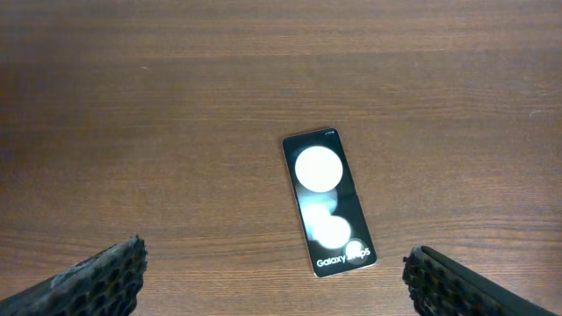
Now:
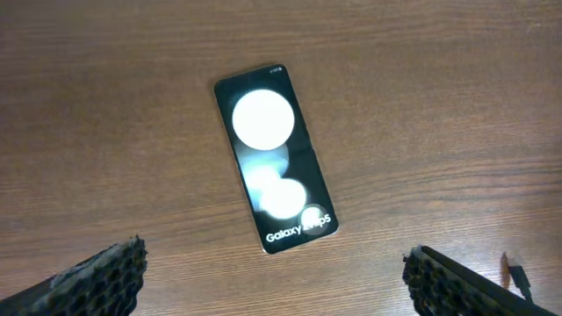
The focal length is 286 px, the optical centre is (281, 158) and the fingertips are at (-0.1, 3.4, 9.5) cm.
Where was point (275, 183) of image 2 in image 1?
[325, 219]
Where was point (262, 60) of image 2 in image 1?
[320, 124]
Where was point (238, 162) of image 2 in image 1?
[297, 200]
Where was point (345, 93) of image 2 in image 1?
[382, 153]
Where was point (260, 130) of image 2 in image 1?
[316, 176]
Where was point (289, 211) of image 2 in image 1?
[336, 242]
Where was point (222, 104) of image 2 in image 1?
[288, 155]
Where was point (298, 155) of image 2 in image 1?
[345, 198]
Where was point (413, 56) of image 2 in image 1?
[436, 129]
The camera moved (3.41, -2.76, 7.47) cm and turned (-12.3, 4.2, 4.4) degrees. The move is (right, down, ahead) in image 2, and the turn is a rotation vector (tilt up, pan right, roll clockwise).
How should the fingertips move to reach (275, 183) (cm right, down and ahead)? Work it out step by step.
Match in image 1: (325, 219)
Lens distortion: small
Without the rotation = (325, 219) rotated by (12.3, -4.2, -4.4) degrees = (305, 154)
Parallax in x = 305 − 275 = 30 px
Pixels from centre = 305 − 281 = 24 px
Depth = (focal length × move right − pixels from centre × move ahead) / parallax = (286 × 3.41 − 24 × 7.47) / 30 = (975.26 − 179.28) / 30 = 795.98 / 30 = 26.5 cm
Right of the camera = (x − centre x) × depth / focal length = (275 − 281) × 26.5 / 286 = -0.6 cm
Down from the camera = (y − centre y) × depth / focal length = (183 − 158) × 26.5 / 286 = 2.3 cm
Offset = (right, down, depth) − fingertips = (-0.6, 2.3, 26.5) − (-0.1, 3.4, 9.5) = (-0.5, -1.1, 17.0) cm
Between the fingers? no
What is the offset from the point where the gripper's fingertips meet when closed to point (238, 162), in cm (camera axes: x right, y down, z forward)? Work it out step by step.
Match in image 1: (297, 200)
Lens distortion: small
Without the rotation = (297, 200) rotated by (12.3, -4.2, -4.4) degrees = (277, 138)
Parallax in x = 277 − 238 = 39 px
Pixels from centre = 277 − 281 = -4 px
Depth = (focal length × move right − pixels from centre × move ahead) / parallax = (286 × 3.41 − (-4) × 7.47) / 39 = (975.26 − (-29.88)) / 39 = 1005.14 / 39 = 25.8 cm
Right of the camera = (x − centre x) × depth / focal length = (238 − 281) × 25.8 / 286 = -3.9 cm
Down from the camera = (y − centre y) × depth / focal length = (162 − 158) × 25.8 / 286 = 0.4 cm
Offset = (right, down, depth) − fingertips = (-3.9, 0.4, 25.8) − (-0.1, 3.4, 9.5) = (-3.8, -3.0, 16.3) cm
Between the fingers? no
